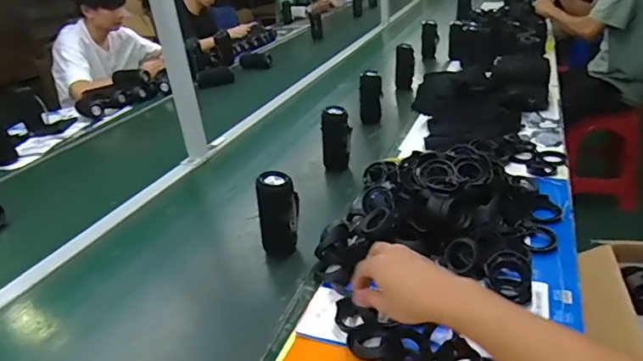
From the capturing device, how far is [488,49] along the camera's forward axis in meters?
1.695

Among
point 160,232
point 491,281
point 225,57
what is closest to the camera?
point 491,281

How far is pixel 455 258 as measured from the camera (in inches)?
29.01

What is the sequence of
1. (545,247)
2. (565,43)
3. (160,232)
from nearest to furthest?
1. (545,247)
2. (160,232)
3. (565,43)

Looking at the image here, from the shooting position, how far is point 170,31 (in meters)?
1.194

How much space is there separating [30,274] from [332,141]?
68.2cm

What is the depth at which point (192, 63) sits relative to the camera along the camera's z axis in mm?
2285

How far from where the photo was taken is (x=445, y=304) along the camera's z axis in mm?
486

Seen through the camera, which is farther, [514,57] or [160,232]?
[514,57]

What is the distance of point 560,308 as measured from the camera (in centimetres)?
67.4

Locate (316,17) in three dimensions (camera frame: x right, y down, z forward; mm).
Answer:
(-27, -954, 2784)

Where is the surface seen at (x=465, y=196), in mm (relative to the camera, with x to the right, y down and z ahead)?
(248, 27, 821)

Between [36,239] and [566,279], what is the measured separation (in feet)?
3.716

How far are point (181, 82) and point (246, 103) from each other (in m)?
0.835

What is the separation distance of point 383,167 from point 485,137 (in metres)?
0.281

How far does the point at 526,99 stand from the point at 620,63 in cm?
102.1

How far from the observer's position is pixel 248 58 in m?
2.301

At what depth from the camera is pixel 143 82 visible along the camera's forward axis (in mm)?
1977

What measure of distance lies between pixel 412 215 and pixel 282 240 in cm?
23.4

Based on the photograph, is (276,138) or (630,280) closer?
(630,280)

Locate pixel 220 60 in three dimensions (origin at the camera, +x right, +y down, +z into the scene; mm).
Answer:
(-516, -612, 2427)

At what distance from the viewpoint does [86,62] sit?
7.205 feet

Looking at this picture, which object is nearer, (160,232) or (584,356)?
(584,356)
